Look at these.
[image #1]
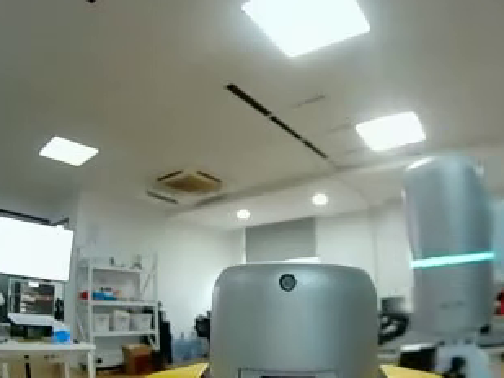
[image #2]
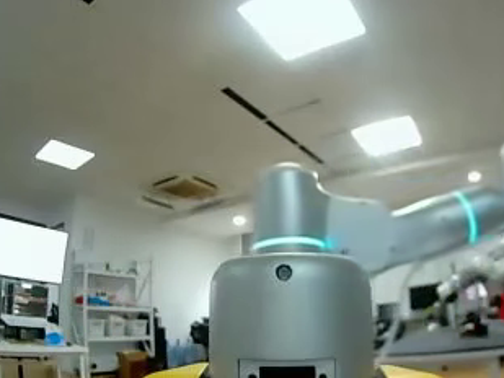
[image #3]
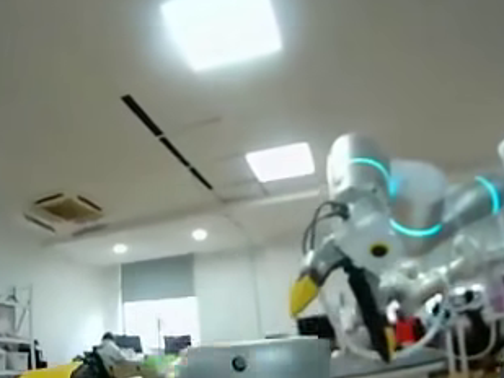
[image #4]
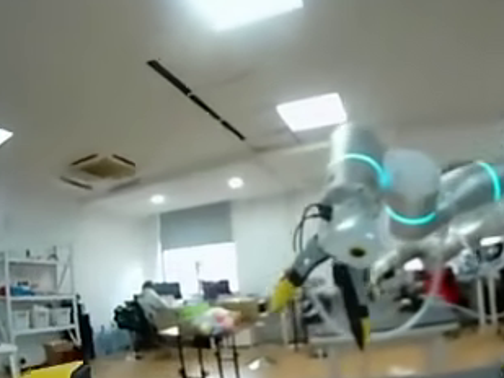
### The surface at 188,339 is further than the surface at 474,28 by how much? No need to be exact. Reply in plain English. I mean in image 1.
The surface at 188,339 sits 3.2 m further back.

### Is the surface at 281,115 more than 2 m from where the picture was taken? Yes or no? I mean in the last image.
yes

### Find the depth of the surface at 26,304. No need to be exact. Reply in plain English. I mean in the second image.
Roughly 1.8 m from the viewpoint.

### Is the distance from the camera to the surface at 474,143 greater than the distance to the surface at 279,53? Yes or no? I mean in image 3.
yes

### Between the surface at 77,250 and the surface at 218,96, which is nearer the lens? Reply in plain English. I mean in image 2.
Closer: the surface at 218,96

